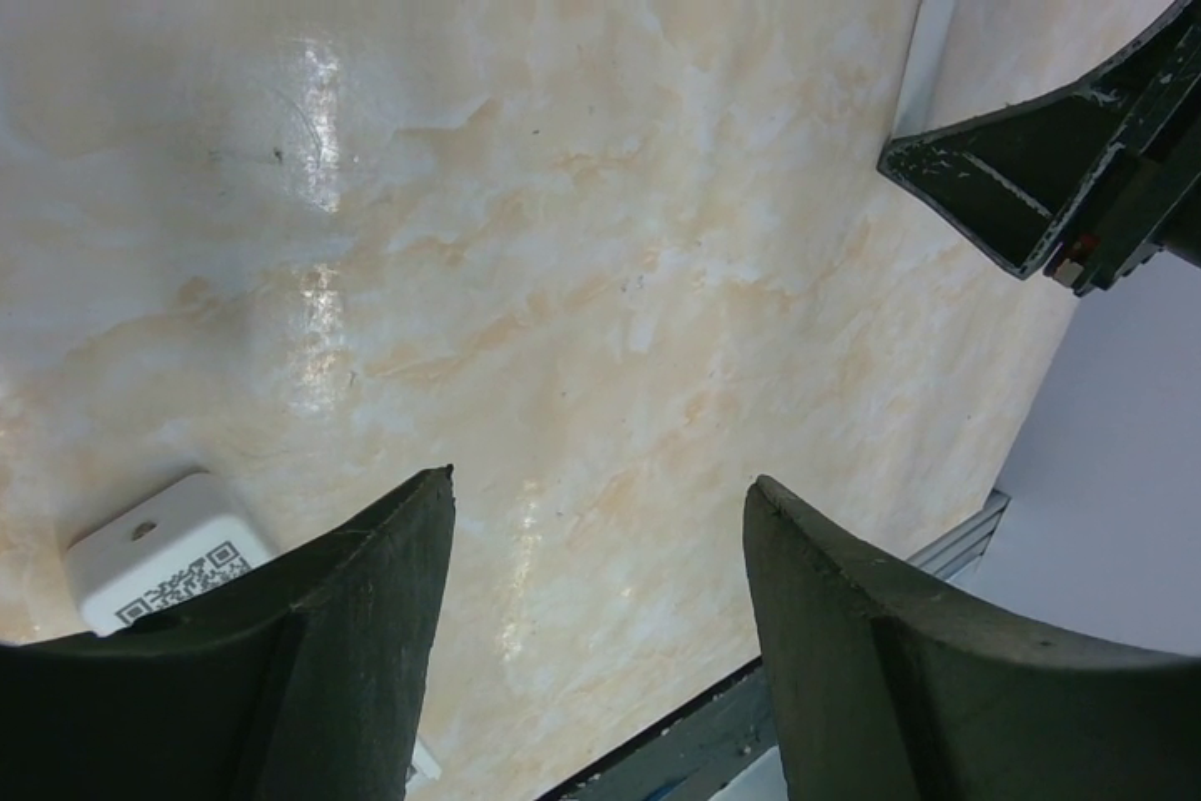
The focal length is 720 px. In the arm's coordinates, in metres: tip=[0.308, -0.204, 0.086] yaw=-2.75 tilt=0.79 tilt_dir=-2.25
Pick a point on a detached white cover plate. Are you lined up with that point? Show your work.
Detached white cover plate: at (180, 543)
Where the gripper would land if lowered straight down: (415, 371)
Gap right in the picture ≈ -0.068 m
Gap up in the picture ≈ -0.011 m
Picture right, in the arm's axes = (cos(yaw), sin(yaw)) = (cos(-2.75), sin(-2.75)) = (-0.924, -0.382)
Picture up, in the arm's axes = (-sin(yaw), cos(yaw)) = (0.382, -0.924)
Move = gap right × picture right + gap up × picture up = -0.068 × (-0.924, -0.382) + (-0.011) × (0.382, -0.924) = (0.059, 0.036) m
Target = tip + move = (0.308, -0.204) + (0.059, 0.036) = (0.367, -0.168) m
Length of the move = √(0.059² + 0.036²) = 0.069 m
Lined up (within 0.02 m)? 0.069 ≥ 0.02, so no
